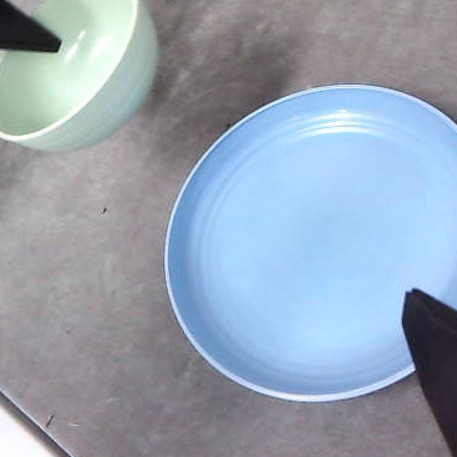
Horizontally, is the gripper to the left or right of the bowl at (64, 100) in the frame?
Answer: right
Would the gripper's fingertips need to travel more than 10 cm in a straight line to reach the plate at (345, 197)? Answer yes or no.
Answer: yes
In the image, to move the bowl at (64, 100) to the plate at (345, 197), is the direction down or up?
Answer: down
